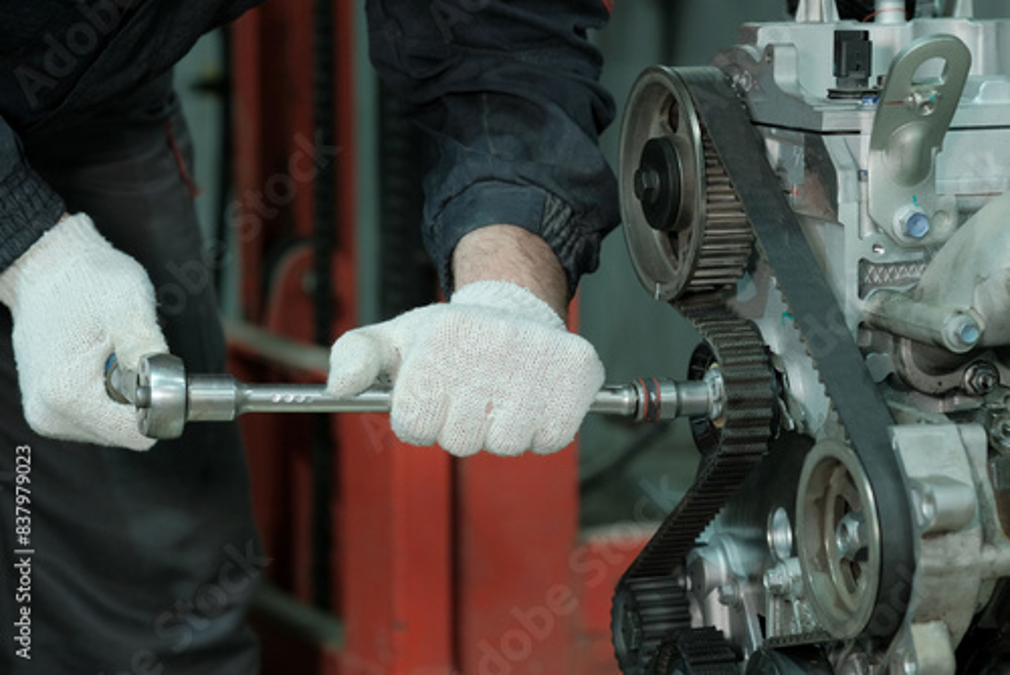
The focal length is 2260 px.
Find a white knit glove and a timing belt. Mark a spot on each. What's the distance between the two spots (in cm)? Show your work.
White knit glove: at (475, 372), depth ≈ 106.3 cm
Timing belt: at (815, 330), depth ≈ 98.1 cm
Gap across the image ≈ 15.0 cm
Depth gap = 106.3 − 98.1 = 8.2 cm
Total distance = √(gap across the image² + depth gap²) = √(15.0² + 8.2²) = 17.1 cm
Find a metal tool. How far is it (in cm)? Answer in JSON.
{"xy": [233, 397], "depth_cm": 99.8}
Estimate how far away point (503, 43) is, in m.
1.25
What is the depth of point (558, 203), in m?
1.21
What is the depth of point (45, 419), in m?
1.16
